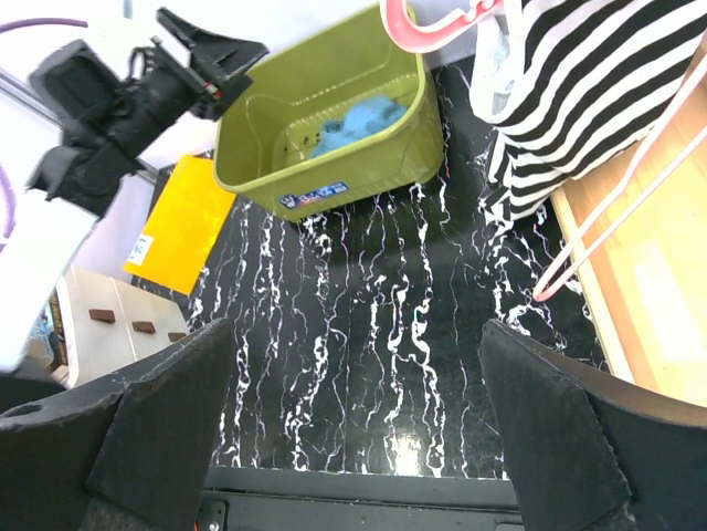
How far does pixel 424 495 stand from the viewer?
557 millimetres

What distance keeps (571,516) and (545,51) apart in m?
0.36

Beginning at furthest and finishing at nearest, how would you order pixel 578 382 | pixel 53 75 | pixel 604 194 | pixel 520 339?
pixel 604 194, pixel 53 75, pixel 520 339, pixel 578 382

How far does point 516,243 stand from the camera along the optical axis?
621 mm

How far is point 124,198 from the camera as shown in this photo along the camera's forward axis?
1066mm

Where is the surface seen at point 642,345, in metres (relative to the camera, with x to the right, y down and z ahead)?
(0.332, 0.088, 0.500)

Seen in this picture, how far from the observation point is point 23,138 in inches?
34.40

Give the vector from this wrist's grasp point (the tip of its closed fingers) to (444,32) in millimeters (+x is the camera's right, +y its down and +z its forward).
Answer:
(61, -182, 145)

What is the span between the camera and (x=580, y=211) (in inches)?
22.61

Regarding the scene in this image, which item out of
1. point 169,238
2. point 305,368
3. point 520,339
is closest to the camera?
point 520,339

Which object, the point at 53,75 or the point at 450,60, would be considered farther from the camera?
the point at 450,60

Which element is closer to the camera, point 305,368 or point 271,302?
point 305,368

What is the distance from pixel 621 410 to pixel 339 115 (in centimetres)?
85.8

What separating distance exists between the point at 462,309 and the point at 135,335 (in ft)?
1.74

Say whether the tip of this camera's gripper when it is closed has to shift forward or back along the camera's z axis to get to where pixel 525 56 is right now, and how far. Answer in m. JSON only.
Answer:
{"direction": "forward", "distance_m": 0.169}

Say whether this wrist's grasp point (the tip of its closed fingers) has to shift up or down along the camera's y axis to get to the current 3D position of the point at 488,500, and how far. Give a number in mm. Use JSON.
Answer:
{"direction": "down", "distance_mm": 261}

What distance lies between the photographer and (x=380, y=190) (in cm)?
72.9

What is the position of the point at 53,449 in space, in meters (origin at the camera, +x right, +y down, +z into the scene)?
(-0.044, 0.026, 0.062)

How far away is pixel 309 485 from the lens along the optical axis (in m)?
0.63

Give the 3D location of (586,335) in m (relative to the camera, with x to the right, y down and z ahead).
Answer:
(0.285, 0.082, 0.537)

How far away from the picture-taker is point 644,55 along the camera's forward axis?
16.26 inches

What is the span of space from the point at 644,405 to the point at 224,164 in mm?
764

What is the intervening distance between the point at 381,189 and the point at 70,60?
450mm

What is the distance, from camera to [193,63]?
0.49m

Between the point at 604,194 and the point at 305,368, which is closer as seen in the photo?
the point at 604,194

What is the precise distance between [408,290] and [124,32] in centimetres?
49.4

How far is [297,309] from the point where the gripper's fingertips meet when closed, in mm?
620
